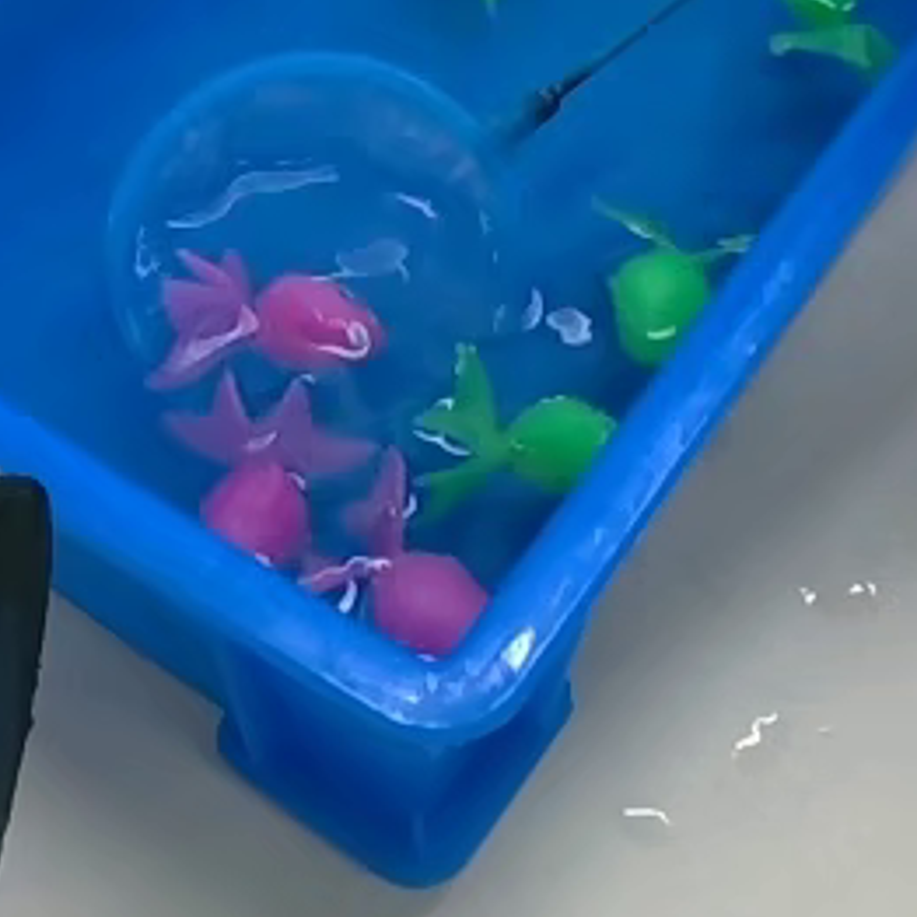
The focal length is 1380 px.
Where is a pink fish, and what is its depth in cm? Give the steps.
Pixel: (302, 323)
Edges: (169, 321), (357, 299)
Apparent size = √((357 - 169)² + (321 - 299)²) = 189 px
Physical size ≈ 3.4 cm
Depth = focal length × physical size / apparent size = 1380 × 3.4 / 189 = 24.8 cm
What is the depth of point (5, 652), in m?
0.089
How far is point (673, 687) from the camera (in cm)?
24.8
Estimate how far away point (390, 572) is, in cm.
22.6
